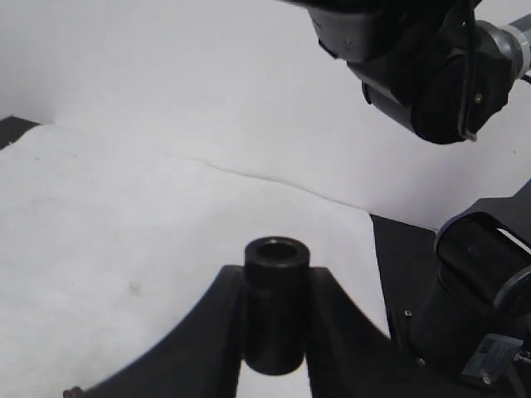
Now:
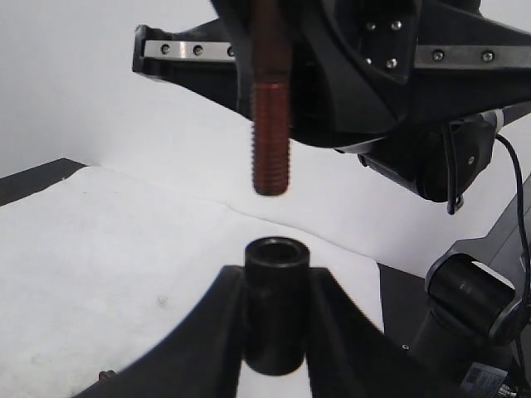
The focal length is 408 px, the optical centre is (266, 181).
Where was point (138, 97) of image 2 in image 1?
[88, 40]
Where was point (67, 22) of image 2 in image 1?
out of view
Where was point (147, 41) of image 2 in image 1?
moved
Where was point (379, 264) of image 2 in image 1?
[372, 215]
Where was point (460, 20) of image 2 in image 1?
moved
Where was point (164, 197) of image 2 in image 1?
[132, 157]
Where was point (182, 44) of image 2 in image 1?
out of view
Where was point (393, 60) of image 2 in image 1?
out of view
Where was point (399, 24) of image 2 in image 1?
out of view
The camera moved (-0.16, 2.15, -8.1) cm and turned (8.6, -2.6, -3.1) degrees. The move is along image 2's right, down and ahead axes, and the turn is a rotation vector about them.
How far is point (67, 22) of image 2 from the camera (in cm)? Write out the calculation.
Same point in image 1: out of view, so can't triangulate
Estimated depth: about 73.2 cm
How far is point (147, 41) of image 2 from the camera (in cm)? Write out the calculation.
Same point in image 1: it moved, so can't triangulate
Estimated depth: about 16.9 cm
